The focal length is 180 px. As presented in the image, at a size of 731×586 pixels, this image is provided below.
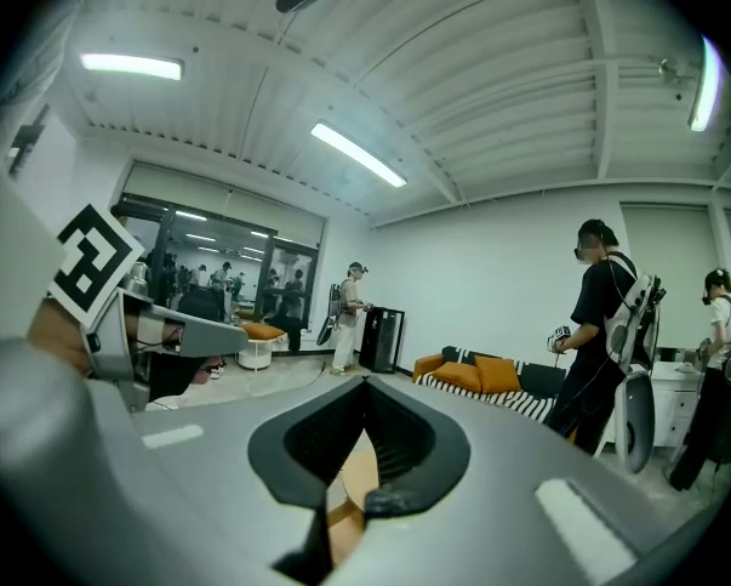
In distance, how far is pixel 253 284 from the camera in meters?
2.68

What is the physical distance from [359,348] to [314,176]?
3.03 meters

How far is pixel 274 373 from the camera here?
210.4cm

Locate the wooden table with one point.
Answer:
(355,474)

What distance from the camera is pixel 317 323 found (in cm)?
312.4

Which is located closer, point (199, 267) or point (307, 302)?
point (199, 267)

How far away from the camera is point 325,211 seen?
3.01 metres

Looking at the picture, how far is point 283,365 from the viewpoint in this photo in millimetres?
2383

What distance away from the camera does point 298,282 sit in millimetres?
3088

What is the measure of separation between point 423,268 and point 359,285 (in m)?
1.48

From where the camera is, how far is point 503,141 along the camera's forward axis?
1180mm

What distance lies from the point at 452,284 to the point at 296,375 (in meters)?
2.39

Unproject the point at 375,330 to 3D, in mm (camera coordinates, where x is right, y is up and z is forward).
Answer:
(153, -597, 2858)

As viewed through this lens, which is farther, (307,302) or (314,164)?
(307,302)

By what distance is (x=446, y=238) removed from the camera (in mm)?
2438

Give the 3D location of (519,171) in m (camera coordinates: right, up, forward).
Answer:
(1.767, 1.377, 1.462)

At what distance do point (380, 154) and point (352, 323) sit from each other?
2.15 meters

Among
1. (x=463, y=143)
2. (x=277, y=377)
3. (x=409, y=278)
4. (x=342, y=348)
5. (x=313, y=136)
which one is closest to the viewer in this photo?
(x=463, y=143)
